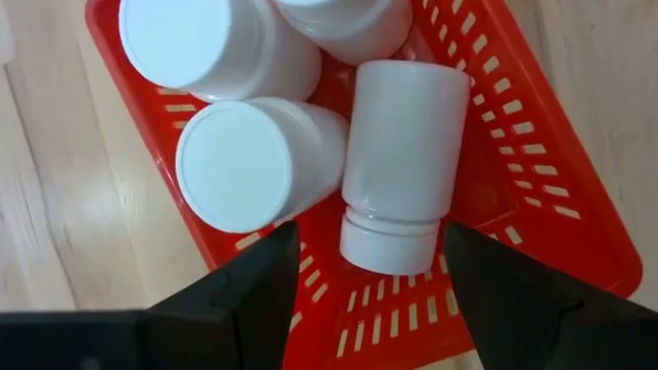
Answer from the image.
### After flipping this image so left swaps with right, is the red basket at x=534, y=166 on the left or right?
left

### Suppose I mirror this picture across its vertical axis. Would the red basket at x=534, y=166 then appear on the left or right?
left

